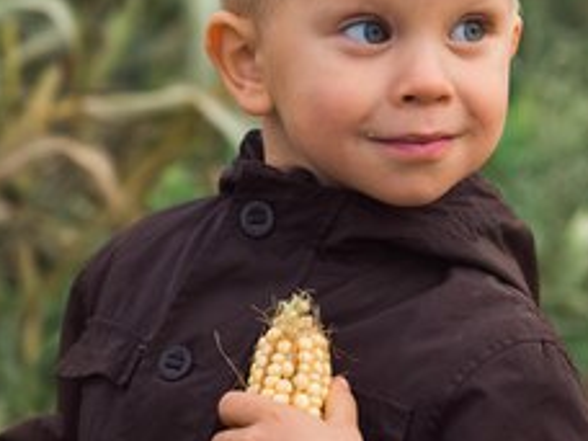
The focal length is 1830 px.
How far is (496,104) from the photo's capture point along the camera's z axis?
1652mm

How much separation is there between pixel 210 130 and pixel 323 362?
205cm

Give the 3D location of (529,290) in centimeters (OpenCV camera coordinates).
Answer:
(24, 7, 182)

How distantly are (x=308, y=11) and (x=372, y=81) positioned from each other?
0.28ft

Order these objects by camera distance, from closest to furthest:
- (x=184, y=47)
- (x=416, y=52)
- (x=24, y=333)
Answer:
(x=416, y=52), (x=24, y=333), (x=184, y=47)

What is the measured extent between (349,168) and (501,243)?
0.20m

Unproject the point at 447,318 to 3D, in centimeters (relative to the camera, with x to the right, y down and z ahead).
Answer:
(14, 9, 164)

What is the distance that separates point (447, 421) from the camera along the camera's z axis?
1607 mm

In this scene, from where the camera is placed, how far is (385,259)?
1706 mm

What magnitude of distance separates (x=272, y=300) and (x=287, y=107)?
0.18 meters

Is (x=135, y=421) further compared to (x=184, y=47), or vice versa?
(x=184, y=47)

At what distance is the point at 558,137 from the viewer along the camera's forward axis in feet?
13.7

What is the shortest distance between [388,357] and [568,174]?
2.52 metres

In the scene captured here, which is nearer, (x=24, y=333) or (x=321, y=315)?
(x=321, y=315)

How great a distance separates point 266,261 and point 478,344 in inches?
9.2

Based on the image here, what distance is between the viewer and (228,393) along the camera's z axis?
165cm

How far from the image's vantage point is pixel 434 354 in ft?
5.29

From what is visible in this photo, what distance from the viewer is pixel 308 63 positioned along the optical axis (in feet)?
5.37

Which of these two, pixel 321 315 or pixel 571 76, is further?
pixel 571 76

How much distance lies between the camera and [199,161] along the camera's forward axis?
3838mm

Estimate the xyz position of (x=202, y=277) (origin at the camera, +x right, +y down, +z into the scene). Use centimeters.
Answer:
(-9, 5, 176)

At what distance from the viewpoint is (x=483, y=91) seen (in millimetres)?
1635

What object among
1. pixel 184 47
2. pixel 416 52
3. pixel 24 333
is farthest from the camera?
pixel 184 47
